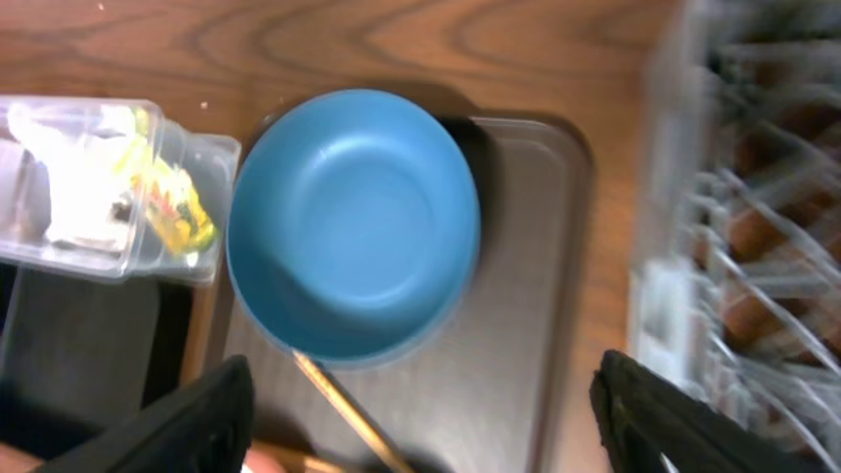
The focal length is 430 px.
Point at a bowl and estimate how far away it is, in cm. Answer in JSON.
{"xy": [355, 218], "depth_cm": 36.0}
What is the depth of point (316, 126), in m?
0.346
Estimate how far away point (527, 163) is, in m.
0.325
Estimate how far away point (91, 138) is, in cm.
42.3
